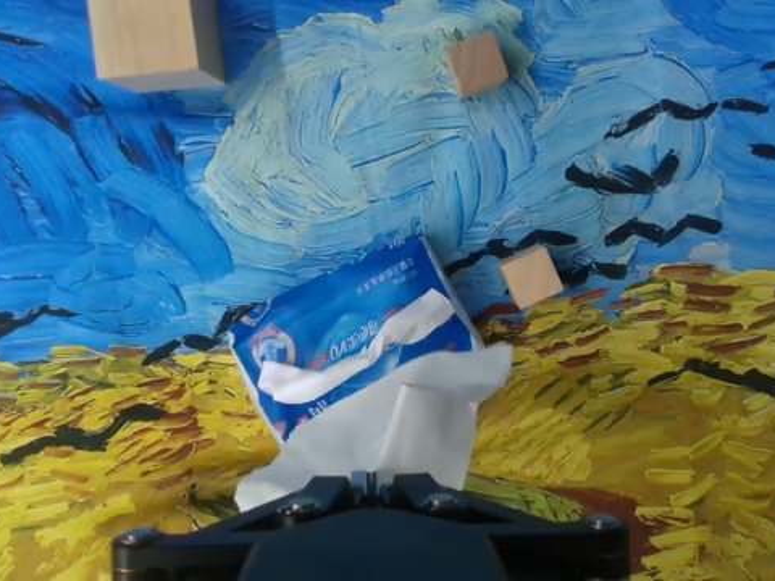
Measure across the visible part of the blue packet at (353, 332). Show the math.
Actual size ≈ 13.7 cm
Endpoints: (247, 383), (449, 288)
Size in pixels = √((449 − 247)² + (383 − 288)²) = 223 px
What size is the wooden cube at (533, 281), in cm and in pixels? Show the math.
Actual size ≈ 3.2 cm
Endpoints: (520, 252), (541, 299)
Size in pixels = √((541 − 520)² + (299 − 252)²) = 51 px
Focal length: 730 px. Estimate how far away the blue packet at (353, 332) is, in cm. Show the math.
Depth = focal length × actual size ÷ size in pixels = 730 × 13.7 ÷ 223 = 44.8 cm
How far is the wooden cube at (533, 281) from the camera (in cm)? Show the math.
Depth = focal length × actual size ÷ size in pixels = 730 × 3.2 ÷ 51 = 45.8 cm
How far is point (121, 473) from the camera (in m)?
0.501
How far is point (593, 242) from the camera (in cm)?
47.4
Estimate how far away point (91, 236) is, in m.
0.483
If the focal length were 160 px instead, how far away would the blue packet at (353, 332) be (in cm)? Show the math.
Depth = focal length × actual size ÷ size in pixels = 160 × 13.7 ÷ 223 = 9.8 cm
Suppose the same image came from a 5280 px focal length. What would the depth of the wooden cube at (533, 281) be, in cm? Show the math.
Depth = focal length × actual size ÷ size in pixels = 5280 × 3.2 ÷ 51 = 331.3 cm
